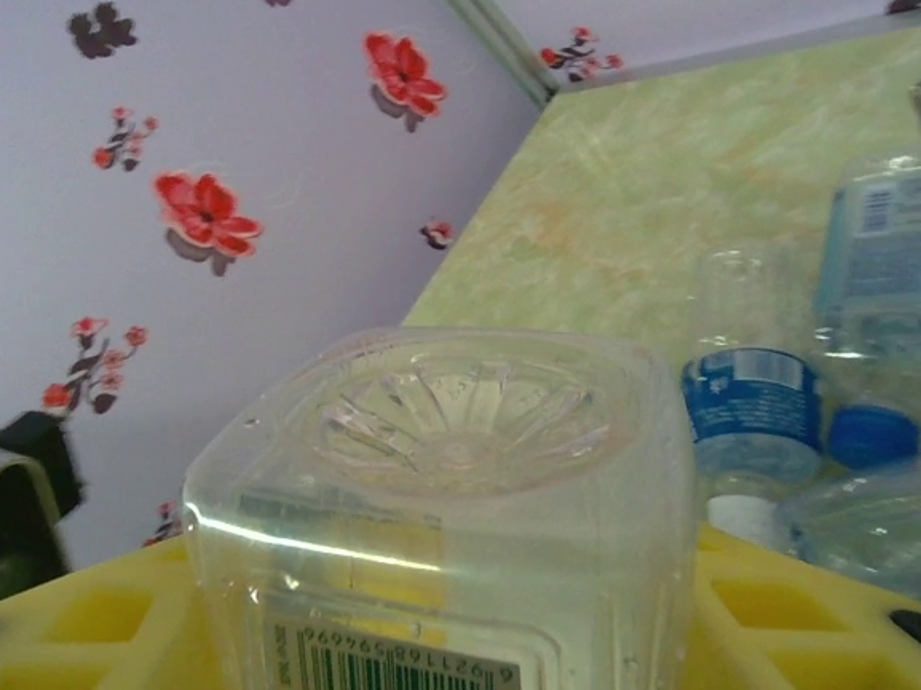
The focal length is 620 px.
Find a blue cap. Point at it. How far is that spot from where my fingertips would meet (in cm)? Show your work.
Where the fingertips would meet: at (439, 551), depth ~ 9.3 cm
Blue cap: at (872, 435), depth ~ 25.9 cm
Forward = object depth - fingertip depth = 25.9 - 9.3 = 16.6 cm
Right of the fingertips ~ 18.6 cm
Down from the fingertips ~ 1.7 cm
Distance = sqrt(forward**2 + right**2 + down**2) = sqrt(16.6**2 + 18.6**2 + 1.7**2) = 25.0 cm
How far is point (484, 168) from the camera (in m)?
0.790
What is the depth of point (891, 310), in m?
0.268
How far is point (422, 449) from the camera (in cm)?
9.3
